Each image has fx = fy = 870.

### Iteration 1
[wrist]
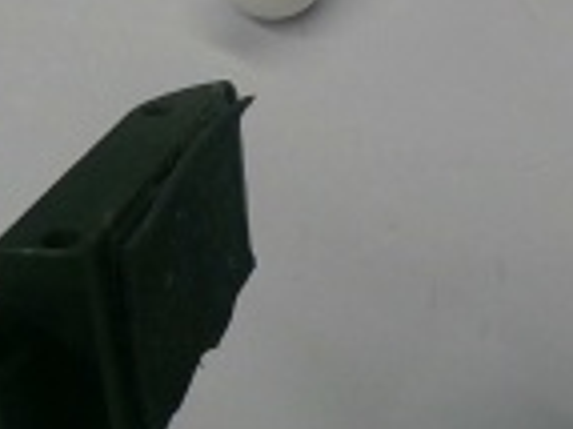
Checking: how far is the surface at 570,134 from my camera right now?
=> Depth: 19.8 cm.
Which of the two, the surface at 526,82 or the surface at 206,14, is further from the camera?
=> The surface at 206,14 is the more distant one.

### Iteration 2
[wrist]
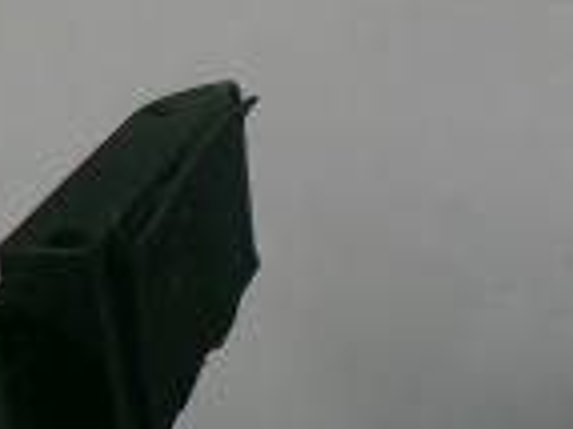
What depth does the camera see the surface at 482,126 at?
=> 20.6 cm from the camera.
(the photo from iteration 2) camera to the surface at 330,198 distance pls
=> 20.7 cm, roughly.
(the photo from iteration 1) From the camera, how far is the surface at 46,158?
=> Close to 23.6 cm.
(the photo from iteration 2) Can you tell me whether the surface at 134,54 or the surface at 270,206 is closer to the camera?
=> Pretty sure it's the surface at 270,206.
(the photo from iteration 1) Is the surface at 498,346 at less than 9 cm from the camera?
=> No.
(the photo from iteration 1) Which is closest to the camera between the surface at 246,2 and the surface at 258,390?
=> The surface at 258,390 is nearer.
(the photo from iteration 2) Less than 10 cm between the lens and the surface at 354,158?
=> No.
